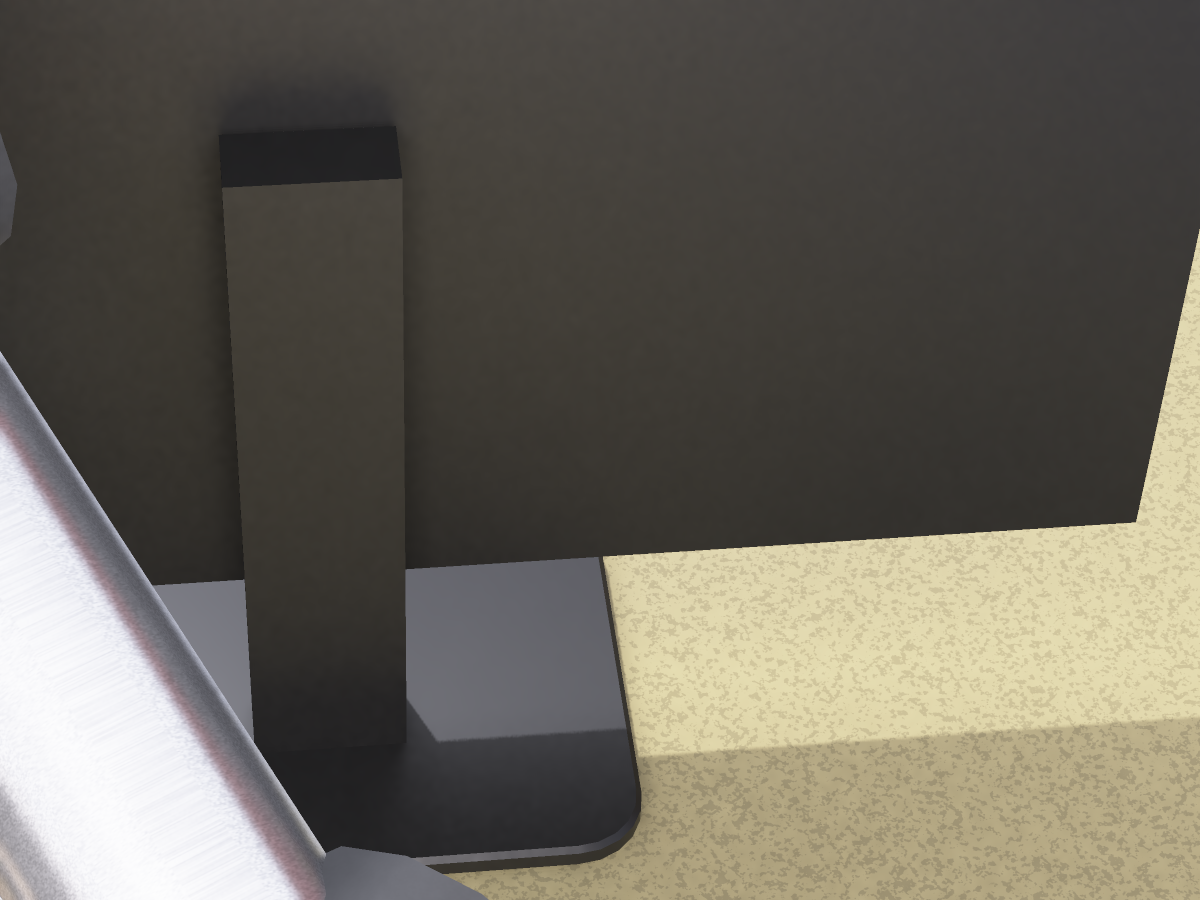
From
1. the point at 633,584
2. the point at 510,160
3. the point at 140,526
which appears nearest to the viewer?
the point at 510,160

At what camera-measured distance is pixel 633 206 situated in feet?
3.557

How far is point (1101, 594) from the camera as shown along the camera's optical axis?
51.12 inches

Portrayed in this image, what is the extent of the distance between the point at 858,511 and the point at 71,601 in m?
0.472

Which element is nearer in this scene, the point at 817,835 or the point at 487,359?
the point at 487,359

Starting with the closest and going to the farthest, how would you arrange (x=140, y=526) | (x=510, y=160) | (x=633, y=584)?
(x=510, y=160) → (x=140, y=526) → (x=633, y=584)

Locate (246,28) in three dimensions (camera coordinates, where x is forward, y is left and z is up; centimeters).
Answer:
(101.4, 10.7, 12.7)

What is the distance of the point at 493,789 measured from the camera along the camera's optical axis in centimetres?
120.7

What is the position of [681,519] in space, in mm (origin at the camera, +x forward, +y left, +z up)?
(1193, -29, -25)

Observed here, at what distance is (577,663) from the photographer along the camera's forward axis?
1.251 meters

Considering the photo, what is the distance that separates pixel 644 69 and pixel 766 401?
157 millimetres

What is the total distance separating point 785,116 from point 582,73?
0.069m

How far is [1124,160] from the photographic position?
1.096 meters

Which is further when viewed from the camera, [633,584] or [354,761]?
[633,584]

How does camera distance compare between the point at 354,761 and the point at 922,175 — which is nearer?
the point at 922,175

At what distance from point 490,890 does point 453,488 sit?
0.144m

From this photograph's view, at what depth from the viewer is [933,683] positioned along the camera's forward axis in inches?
49.74

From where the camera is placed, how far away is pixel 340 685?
1194 millimetres

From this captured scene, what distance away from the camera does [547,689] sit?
1241mm

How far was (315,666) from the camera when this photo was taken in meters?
1.185

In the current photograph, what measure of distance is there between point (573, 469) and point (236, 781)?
40.9 cm

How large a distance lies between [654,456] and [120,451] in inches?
7.24

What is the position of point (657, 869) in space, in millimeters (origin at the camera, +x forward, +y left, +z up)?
(1197, -20, -150)
